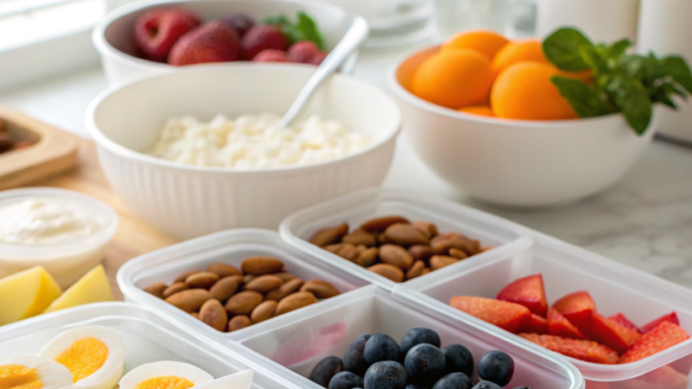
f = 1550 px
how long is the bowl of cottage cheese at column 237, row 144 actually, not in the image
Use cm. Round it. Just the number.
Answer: 17
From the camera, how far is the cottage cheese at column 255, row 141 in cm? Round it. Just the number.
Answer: 90
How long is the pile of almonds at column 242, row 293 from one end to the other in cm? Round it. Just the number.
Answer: 10
